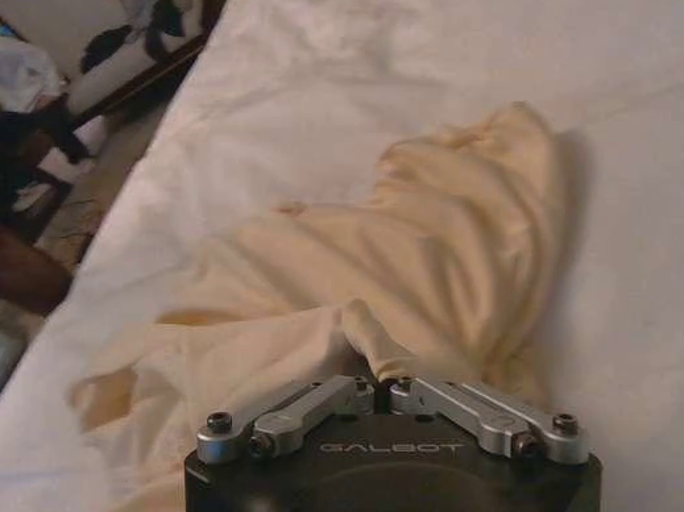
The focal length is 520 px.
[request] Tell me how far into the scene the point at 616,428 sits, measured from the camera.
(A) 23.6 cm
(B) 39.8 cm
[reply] (A) 23.6 cm
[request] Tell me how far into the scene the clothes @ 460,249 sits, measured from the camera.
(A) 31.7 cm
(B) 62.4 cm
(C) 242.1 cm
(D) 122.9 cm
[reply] (A) 31.7 cm
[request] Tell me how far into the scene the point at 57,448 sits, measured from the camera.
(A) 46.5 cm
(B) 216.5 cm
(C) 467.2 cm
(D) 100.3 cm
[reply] (A) 46.5 cm
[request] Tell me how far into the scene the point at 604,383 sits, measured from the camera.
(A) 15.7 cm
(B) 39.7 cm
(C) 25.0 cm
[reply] (C) 25.0 cm
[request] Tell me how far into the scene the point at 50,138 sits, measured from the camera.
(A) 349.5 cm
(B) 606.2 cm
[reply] (A) 349.5 cm
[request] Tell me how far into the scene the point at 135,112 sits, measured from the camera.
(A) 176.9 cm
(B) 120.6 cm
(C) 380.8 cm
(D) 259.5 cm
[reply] (C) 380.8 cm
